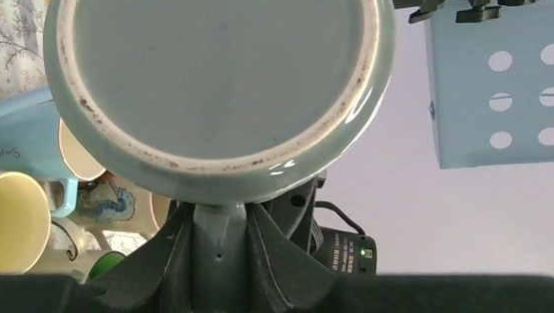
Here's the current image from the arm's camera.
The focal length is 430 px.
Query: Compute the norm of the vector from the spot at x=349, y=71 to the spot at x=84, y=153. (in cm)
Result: approximately 37.7 centimeters
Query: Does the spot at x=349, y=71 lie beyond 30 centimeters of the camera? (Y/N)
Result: N
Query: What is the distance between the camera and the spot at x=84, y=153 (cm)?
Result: approximately 42.4 centimeters
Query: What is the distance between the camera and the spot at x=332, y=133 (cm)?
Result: approximately 11.5 centimeters
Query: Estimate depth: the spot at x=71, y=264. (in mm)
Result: approximately 412 millimeters
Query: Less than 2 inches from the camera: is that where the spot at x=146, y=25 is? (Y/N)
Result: N
